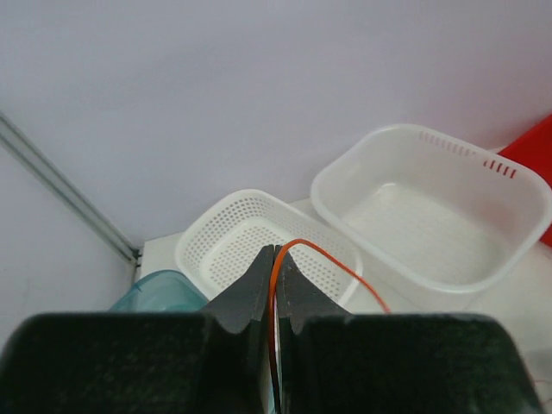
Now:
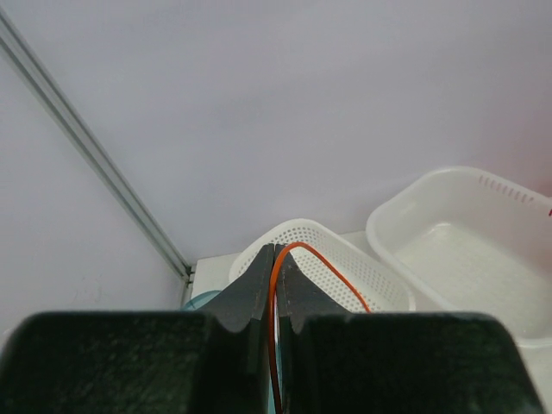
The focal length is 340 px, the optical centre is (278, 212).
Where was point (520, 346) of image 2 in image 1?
[458, 292]
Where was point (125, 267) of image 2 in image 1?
[59, 256]
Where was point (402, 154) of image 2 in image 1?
[342, 115]
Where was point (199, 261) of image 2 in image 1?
[146, 243]
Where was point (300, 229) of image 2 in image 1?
[247, 200]
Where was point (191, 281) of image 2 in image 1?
[139, 265]
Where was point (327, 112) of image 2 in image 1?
[260, 73]
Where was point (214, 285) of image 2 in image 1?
[160, 266]
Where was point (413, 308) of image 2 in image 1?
[360, 269]
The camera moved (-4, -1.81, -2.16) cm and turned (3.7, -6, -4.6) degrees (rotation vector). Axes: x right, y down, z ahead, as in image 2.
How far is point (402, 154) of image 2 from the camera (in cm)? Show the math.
Same point in image 1: (342, 115)
Lens distortion: small
With the camera's turn undone = (342, 115) rotated by (-3.7, 6, 4.6) degrees = (385, 143)
Parallax in x = 385 - 402 = -17 px
Pixels from centre = 385 - 278 = 107 px
Depth = (focal length · move right - pixels from centre · move ahead) / parallax = (340 · (-4) - 107 · (-2.16)) / (-17) = (-1360 - (-231.12)) / (-17) = -1128.88 / (-17) = 66.4 cm
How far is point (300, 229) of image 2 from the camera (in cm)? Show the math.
Same point in image 1: (247, 200)
Lens distortion: small
With the camera's turn undone = (247, 200) rotated by (-3.7, 6, 4.6) degrees = (283, 221)
Parallax in x = 283 - 300 = -17 px
Pixels from centre = 283 - 278 = 5 px
Depth = (focal length · move right - pixels from centre · move ahead) / parallax = (340 · (-4) - 5 · (-2.16)) / (-17) = (-1360 - (-10.8)) / (-17) = -1349.2 / (-17) = 79.4 cm
